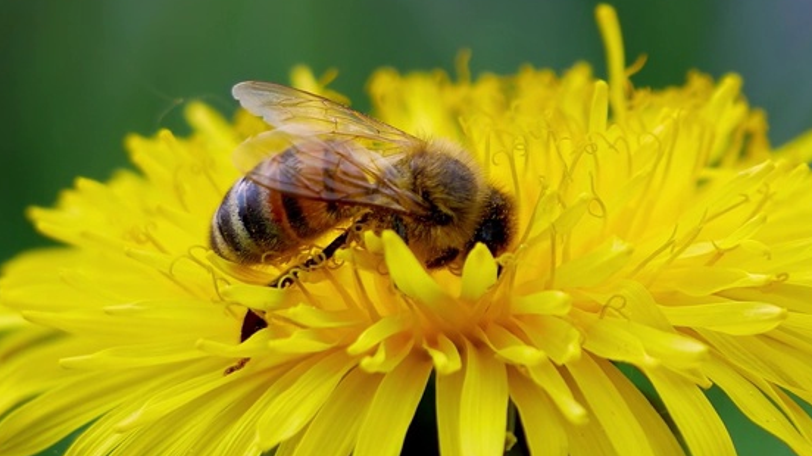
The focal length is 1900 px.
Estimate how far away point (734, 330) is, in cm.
7.9
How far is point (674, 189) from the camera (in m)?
0.092
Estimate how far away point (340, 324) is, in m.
0.082
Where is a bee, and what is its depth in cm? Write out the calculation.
Pixel: (352, 184)
Endpoints: (237, 164), (514, 208)
Apparent size = sqrt((514 - 237)^2 + (208 - 164)^2) = 280 px
True size ≈ 1.2 cm
Depth = focal length * true size / apparent size = 1900 * 1.2 / 280 = 8.1 cm
